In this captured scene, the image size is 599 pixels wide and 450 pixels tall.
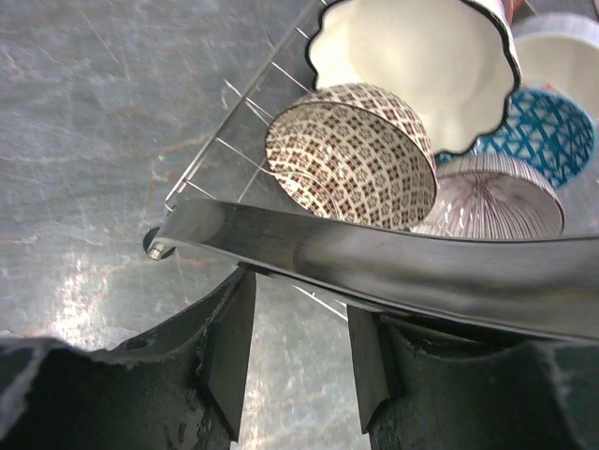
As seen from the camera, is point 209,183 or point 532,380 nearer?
point 532,380

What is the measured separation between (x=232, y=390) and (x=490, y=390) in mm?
75

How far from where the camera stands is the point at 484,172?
0.907 ft

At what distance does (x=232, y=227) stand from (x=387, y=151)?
139mm

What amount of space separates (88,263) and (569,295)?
0.902 ft

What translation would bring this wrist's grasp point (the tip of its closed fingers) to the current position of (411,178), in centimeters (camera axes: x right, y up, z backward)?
(7.1, 4.9, -8.5)

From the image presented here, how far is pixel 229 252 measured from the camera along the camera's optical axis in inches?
4.73

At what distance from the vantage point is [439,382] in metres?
0.050

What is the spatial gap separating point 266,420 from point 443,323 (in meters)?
0.261

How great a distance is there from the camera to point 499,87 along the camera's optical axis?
228mm

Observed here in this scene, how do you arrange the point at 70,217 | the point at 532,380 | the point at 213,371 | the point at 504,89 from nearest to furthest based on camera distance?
the point at 532,380, the point at 213,371, the point at 504,89, the point at 70,217

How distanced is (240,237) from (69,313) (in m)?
0.194

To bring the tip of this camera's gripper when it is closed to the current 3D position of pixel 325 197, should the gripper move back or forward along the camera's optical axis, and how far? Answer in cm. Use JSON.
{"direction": "forward", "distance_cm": 12.3}

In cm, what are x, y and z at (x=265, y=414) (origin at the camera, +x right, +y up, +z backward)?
(-3.2, -15.2, -29.0)

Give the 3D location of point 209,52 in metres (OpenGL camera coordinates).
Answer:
(-0.080, 0.145, -0.305)

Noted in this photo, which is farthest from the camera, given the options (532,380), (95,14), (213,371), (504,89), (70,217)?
(95,14)

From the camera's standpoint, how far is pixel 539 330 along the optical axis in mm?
63

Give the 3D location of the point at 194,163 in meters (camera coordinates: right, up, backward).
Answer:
(-0.088, 0.048, -0.290)

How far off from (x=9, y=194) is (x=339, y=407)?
0.298 m

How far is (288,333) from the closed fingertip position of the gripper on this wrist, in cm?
17.2

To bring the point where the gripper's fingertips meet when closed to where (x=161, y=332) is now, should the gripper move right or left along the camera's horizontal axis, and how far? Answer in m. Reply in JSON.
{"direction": "left", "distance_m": 0.030}

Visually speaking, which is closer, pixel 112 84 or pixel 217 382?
pixel 217 382

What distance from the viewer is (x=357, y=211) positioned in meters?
0.270

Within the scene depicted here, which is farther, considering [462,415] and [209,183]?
[209,183]

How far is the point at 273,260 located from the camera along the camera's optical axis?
0.356 ft

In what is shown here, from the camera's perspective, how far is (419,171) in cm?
22.5

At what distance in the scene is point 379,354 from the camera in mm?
82
